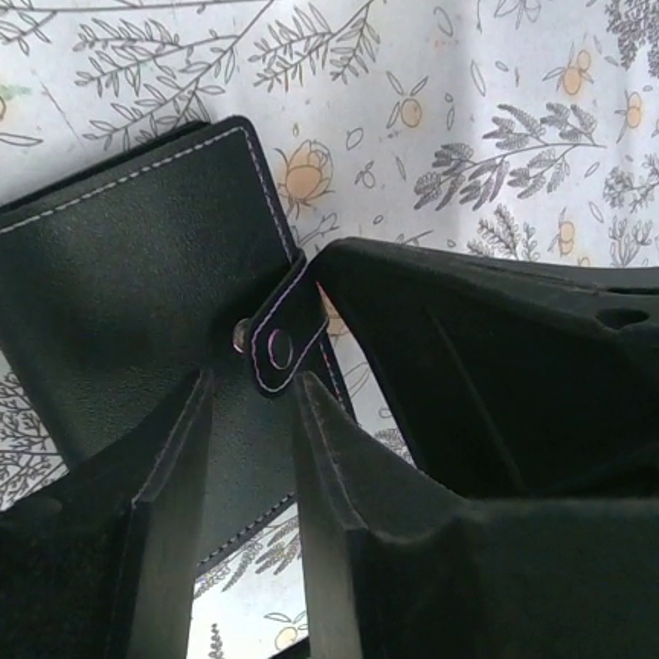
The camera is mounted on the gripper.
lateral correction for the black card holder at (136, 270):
Left.
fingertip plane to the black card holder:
22 millimeters.
